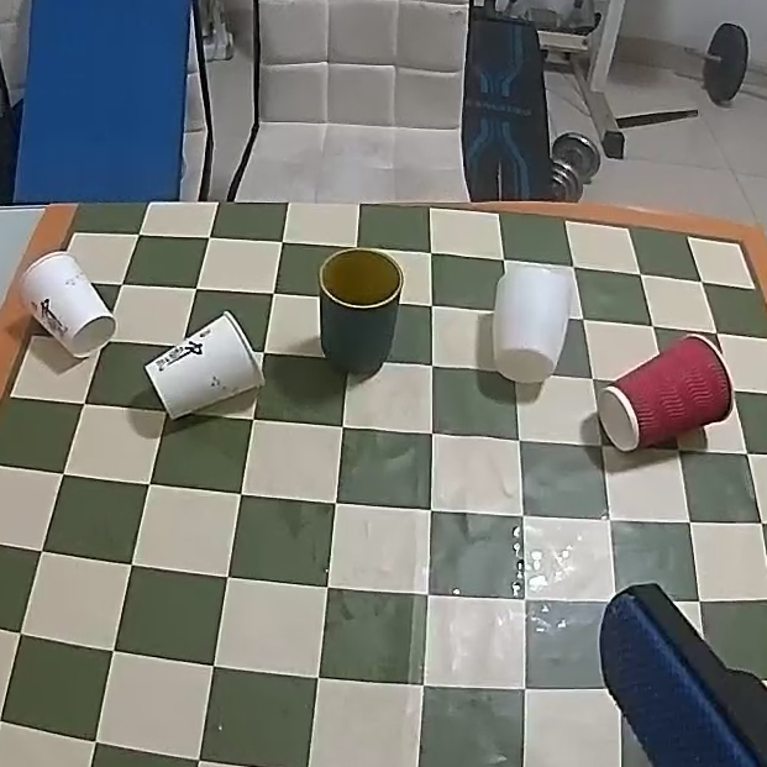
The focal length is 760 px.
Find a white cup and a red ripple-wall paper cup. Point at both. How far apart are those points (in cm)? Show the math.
White cup: pixel (216, 362), depth ≈ 66.7 cm
Red ripple-wall paper cup: pixel (683, 390), depth ≈ 62.8 cm
Offset in the image plane ≈ 42.3 cm
Depth offset = 66.7 − 62.8 = 3.9 cm
Straight-line distance = √(offset in the image plane² + depth offset²) = √(42.3² + 3.9²) = 42.5 cm
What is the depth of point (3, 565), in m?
0.617
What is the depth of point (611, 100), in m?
2.317
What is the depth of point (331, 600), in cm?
59.6
